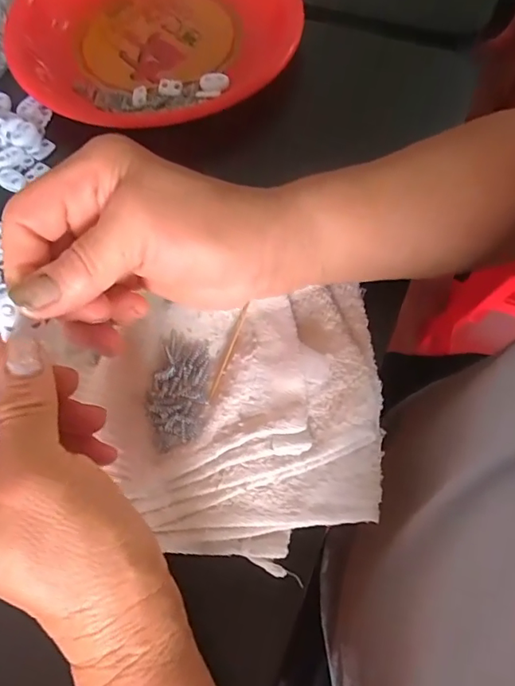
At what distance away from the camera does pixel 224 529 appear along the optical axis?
0.26m

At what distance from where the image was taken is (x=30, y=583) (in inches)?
6.55

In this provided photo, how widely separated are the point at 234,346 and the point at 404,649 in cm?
17.0

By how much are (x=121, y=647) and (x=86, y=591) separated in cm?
2.4

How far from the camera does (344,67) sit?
1.558ft

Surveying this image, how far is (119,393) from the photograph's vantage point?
0.911 ft

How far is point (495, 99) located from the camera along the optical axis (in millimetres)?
1164

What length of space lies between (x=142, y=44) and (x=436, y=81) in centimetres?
25.9

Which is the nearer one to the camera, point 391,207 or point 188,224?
point 188,224

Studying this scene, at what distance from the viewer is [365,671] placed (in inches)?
10.96

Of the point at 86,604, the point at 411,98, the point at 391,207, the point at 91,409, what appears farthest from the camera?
the point at 411,98

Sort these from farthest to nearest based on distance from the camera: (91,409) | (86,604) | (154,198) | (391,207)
(391,207), (91,409), (154,198), (86,604)

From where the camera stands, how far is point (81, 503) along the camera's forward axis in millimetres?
176

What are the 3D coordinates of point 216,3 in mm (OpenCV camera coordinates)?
(-36, -289, 443)

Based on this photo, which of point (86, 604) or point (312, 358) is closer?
point (86, 604)

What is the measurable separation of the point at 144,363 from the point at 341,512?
13.2 centimetres

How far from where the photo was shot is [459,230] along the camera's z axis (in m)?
0.29

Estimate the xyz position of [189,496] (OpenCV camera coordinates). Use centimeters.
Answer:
(-3.5, 7.8, 26.1)

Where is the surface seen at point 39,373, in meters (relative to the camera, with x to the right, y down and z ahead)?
(-0.087, 0.012, 0.202)

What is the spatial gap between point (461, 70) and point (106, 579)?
19.04 inches

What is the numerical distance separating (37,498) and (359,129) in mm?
489

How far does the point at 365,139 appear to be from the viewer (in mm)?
547

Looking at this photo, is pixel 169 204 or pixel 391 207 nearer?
pixel 169 204
